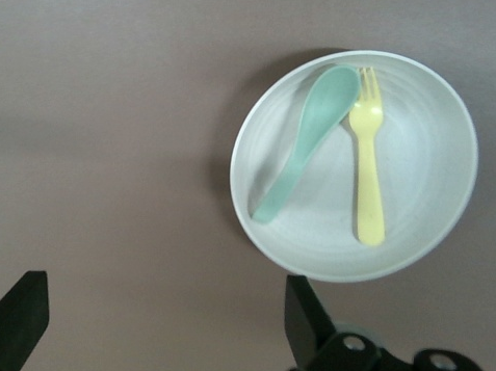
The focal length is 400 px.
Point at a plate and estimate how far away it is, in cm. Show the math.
Location: (425, 140)
Edge pixels: (231, 166), (476, 166)
Apparent size = 476 - 231 = 245 px
Actual size ≈ 20.0 cm
Distance = focal length · actual size / apparent size = 400 · 20.0 / 245 = 32.7 cm
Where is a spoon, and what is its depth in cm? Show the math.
Location: (333, 93)
Edge pixels: (270, 220), (347, 65)
Apparent size = √((347 - 270)² + (220 - 65)²) = 173 px
Actual size ≈ 14.4 cm
Distance = focal length · actual size / apparent size = 400 · 14.4 / 173 = 33.3 cm
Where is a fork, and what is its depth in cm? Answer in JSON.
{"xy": [366, 116], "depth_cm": 32.7}
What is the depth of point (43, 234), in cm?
37.8
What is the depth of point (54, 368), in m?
0.418
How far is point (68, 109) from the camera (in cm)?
34.7
